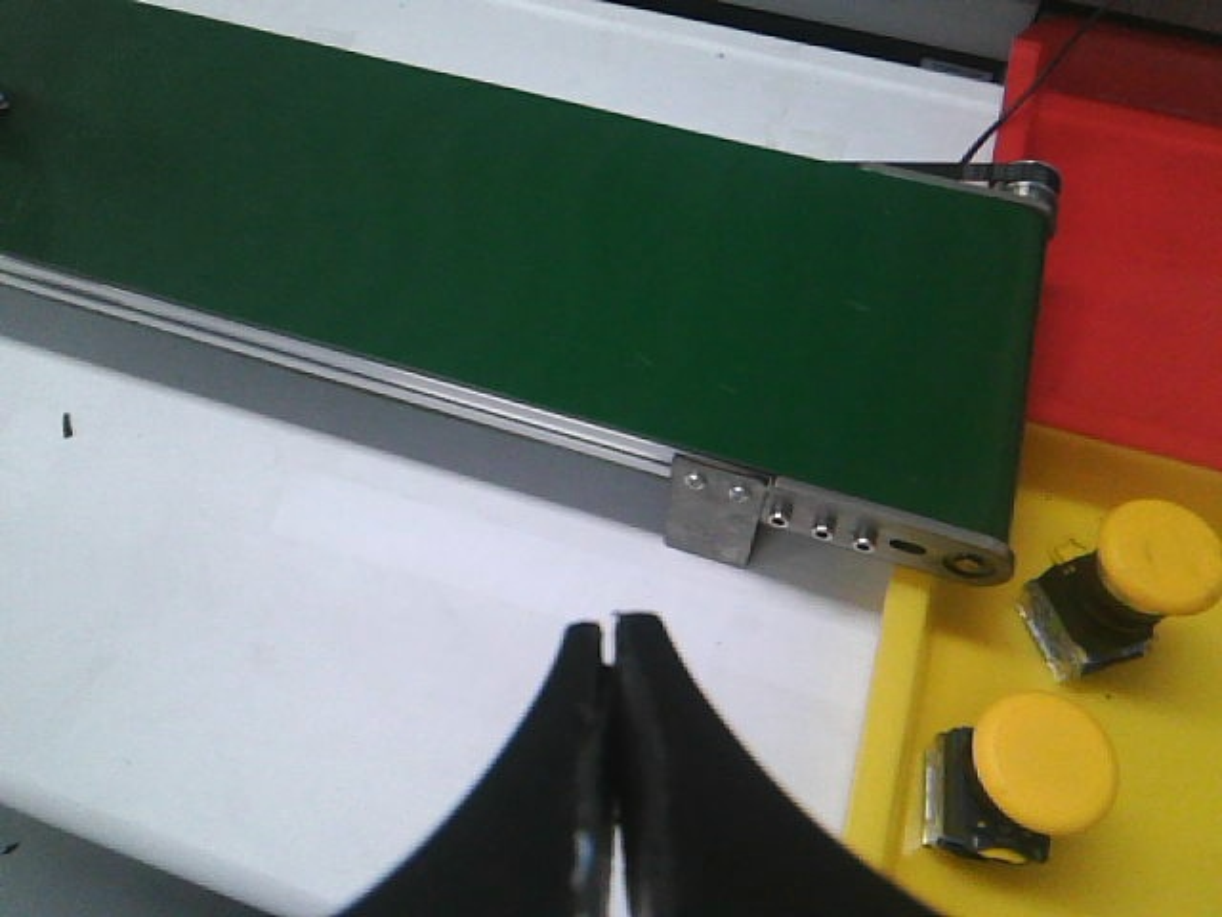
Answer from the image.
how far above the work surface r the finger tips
22.7 centimeters
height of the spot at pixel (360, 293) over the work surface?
7.0 centimeters
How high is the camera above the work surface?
34.4 centimeters
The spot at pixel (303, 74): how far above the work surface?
7.0 centimeters
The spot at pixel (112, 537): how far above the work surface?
0.0 centimeters
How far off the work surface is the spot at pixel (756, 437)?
6.9 centimeters
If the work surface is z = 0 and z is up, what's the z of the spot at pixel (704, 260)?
6.9 centimeters
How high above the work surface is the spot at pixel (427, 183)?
7.0 centimeters
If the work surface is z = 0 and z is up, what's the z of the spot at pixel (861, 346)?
6.9 centimeters
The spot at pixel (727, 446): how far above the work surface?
6.9 centimeters
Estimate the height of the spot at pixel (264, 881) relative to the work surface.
0.0 centimeters
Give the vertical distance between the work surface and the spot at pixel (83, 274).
7.0 centimeters
